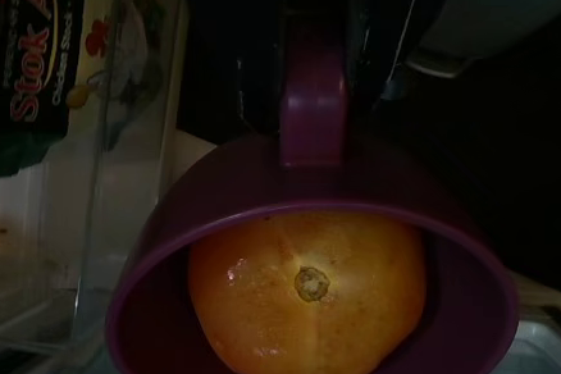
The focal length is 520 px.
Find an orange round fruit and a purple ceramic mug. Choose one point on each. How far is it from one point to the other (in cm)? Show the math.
Orange round fruit: pixel (306, 297), depth ≈ 12.0 cm
Purple ceramic mug: pixel (147, 331), depth ≈ 12.9 cm
Difference in the image plane ≈ 4.0 cm
Depth difference = 12.9 - 12.0 = 0.9 cm
Distance = sqrt(difference in the image plane^2 + depth difference^2) = sqrt(4.0^2 + 0.9^2) = 4.1 cm
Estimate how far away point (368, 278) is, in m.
0.12
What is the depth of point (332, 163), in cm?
8.6
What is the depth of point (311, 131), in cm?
8.0
